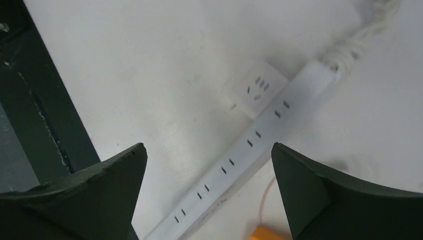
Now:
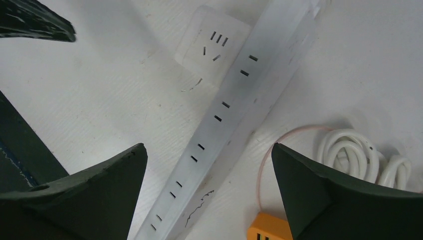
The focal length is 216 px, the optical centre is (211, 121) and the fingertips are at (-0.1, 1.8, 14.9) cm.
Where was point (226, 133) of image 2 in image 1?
[254, 155]
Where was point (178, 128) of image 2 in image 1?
[205, 142]
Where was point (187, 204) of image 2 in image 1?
[210, 205]
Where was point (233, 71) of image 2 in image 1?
[268, 111]
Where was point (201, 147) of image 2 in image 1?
[232, 162]
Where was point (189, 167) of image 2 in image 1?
[218, 176]
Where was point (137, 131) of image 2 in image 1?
[170, 136]
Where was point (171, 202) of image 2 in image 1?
[197, 201]
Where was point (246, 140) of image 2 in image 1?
[261, 163]
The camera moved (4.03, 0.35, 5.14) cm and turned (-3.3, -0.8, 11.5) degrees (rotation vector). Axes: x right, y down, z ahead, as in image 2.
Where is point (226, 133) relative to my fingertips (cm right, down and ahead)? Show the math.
Match in image 1: (254, 155)
Lens distortion: small
Without the rotation = (254, 155) rotated by (3.3, 0.8, -11.5) degrees = (262, 133)
Shift in x = 262 - 226 = 36 px
Pixels from centre = 262 - 211 = 51 px
Depth = (focal length · move right - pixels from centre · move ahead) / shift = (216 · 4.03 - 51 · 5.14) / 36 = (870.48 - 262.14) / 36 = 608.34 / 36 = 16.9 cm
Right of the camera = (x - centre x) · depth / focal length = (226 - 211) · 16.9 / 216 = 1.2 cm
Down from the camera = (y - centre y) · depth / focal length = (133 - 121) · 16.9 / 216 = 0.9 cm
From the fingertips = (right, down, depth) - fingertips = (1.2, 0.9, 16.9) - (-0.1, 1.8, 14.9) = (1.3, -0.9, 2.0) cm
Would closing now pinch that exact spot? no
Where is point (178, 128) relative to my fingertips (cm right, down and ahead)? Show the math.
Match in image 1: (205, 142)
Lens distortion: small
Without the rotation = (205, 142) rotated by (3.3, 0.8, -11.5) degrees = (211, 130)
Shift in x = 211 - 178 = 33 px
Pixels from centre = 211 - 211 = 0 px
Depth = (focal length · move right - pixels from centre · move ahead) / shift = (216 · 4.03 - 0 · 5.14) / 33 = (870.48 - 0) / 33 = 870.48 / 33 = 26.4 cm
Right of the camera = (x - centre x) · depth / focal length = (178 - 211) · 26.4 / 216 = -4.0 cm
Down from the camera = (y - centre y) · depth / focal length = (128 - 121) · 26.4 / 216 = 0.9 cm
From the fingertips = (right, down, depth) - fingertips = (-4.0, 0.9, 26.4) - (-0.1, 1.8, 14.9) = (-3.9, -0.9, 11.5) cm
Would closing now pinch that exact spot? no
